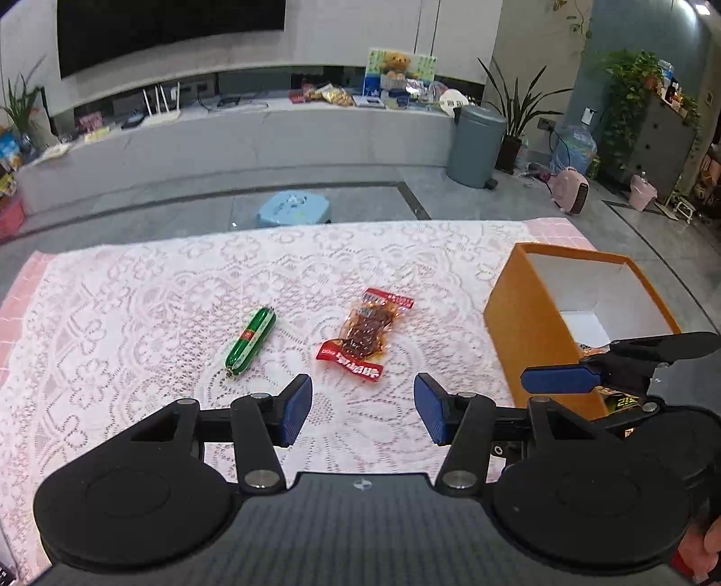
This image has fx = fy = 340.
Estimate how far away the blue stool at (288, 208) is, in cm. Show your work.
Actual span ~ 22.0 cm
Edge pixels: (259, 210), (330, 206)
Apparent span = sqrt((330 - 259)**2 + (210 - 206)**2) = 71 px
Depth = focal length * actual span / apparent span = 340 * 22.0 / 71 = 105.4 cm
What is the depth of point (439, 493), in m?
0.058
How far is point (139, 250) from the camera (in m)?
0.405
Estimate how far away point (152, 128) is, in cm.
118.0
